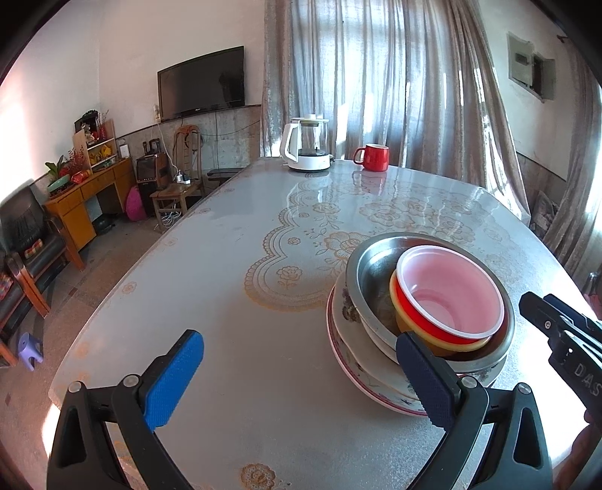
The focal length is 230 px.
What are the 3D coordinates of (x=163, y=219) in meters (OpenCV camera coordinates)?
(-1.396, -0.454, 2.070)

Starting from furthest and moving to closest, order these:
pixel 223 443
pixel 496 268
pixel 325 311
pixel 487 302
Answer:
pixel 496 268, pixel 325 311, pixel 487 302, pixel 223 443

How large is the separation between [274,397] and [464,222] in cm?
53.1

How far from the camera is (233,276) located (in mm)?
290

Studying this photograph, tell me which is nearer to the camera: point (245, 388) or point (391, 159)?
point (245, 388)

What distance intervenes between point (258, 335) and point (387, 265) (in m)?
0.15

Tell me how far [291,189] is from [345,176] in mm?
200

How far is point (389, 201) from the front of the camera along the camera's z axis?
0.50 m

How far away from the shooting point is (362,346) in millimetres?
165

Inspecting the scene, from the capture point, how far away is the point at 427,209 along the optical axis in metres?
0.48

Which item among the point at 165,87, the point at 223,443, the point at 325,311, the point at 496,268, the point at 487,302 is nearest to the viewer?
the point at 223,443

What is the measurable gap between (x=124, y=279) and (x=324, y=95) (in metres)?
1.82

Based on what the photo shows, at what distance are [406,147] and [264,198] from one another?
1.60m

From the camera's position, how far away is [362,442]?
0.14 m

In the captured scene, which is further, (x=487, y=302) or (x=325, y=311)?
(x=325, y=311)

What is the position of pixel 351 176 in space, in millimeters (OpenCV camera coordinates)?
(155, -256, 637)

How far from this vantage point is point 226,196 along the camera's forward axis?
51.3 centimetres

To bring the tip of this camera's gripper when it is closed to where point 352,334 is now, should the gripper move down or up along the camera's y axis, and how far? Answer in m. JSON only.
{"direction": "down", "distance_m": 0.023}

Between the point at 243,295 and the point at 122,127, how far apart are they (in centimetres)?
304.4

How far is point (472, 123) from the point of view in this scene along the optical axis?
1135 millimetres

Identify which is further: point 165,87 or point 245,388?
point 165,87

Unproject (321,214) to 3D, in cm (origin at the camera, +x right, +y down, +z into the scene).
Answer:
(4.4, -9.3, 43.1)

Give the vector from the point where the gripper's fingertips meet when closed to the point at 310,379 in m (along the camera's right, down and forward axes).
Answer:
(0.010, 0.067, 0.053)

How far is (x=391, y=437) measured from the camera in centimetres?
13.5

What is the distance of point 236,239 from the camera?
0.36 metres

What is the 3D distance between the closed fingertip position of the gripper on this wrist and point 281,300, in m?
0.13

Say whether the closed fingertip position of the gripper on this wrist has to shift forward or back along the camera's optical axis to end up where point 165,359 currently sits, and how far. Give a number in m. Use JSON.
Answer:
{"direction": "back", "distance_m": 0.054}
